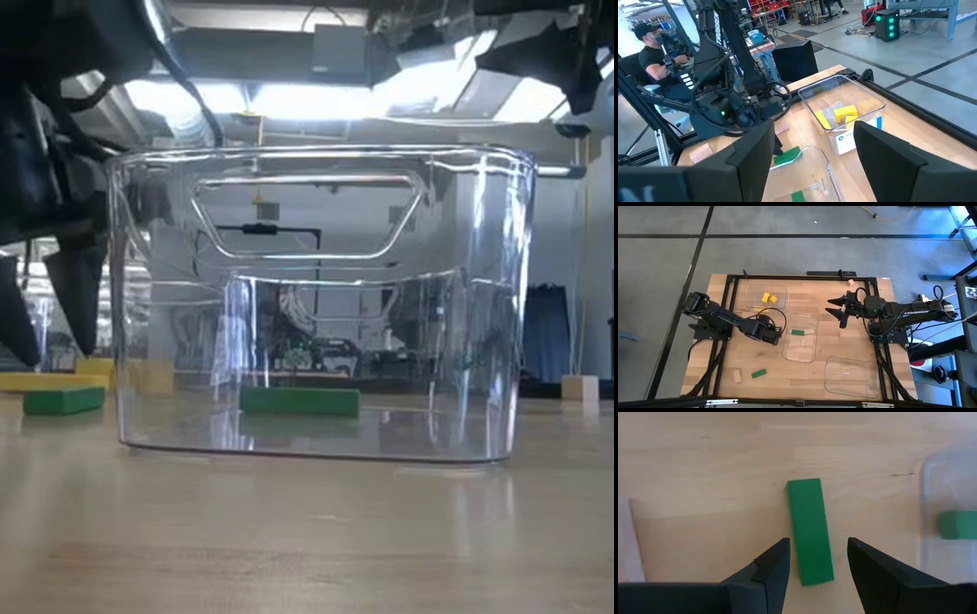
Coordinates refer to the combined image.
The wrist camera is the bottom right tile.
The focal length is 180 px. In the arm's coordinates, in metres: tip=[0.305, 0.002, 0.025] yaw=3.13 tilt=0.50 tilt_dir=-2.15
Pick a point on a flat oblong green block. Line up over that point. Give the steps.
Flat oblong green block: pixel (810, 531)
Where the gripper would land: (810, 544)
Error right in the picture ≈ 0.000 m
Error up in the picture ≈ 0.009 m
Picture right, in the arm's axes = (cos(yaw), sin(yaw)) = (cos(3.13), sin(3.13)) = (-1.000, 0.012)
Picture up, in the arm's axes = (-sin(yaw), cos(yaw)) = (-0.012, -1.000)
Move = error right × picture right + error up × picture up = 0.000 × (-1.000, 0.012) + 0.009 × (-0.012, -1.000) = (0.000, -0.009) m
New position = tip + move = (0.305, 0.002) + (0.000, -0.009) = (0.305, -0.007) m
Length of the move = √(0.000² + (-0.009)²) = 0.009 m
Already lined up (within 0.02 m)? 0.009 < 0.02, so yes
